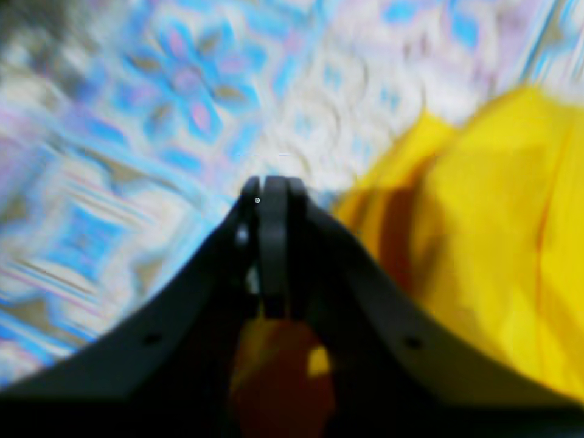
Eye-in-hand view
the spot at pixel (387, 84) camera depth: 15.3 cm
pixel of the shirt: (528, 243)
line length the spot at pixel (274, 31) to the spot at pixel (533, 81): 12.0 cm
